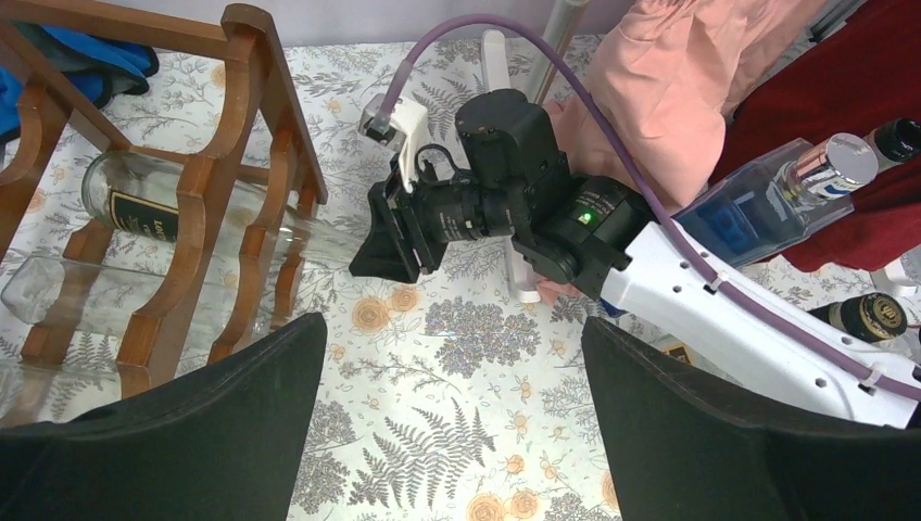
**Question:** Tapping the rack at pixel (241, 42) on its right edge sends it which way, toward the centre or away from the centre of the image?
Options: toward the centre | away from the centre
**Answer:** away from the centre

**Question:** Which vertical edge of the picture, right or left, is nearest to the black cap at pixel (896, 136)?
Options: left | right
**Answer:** right

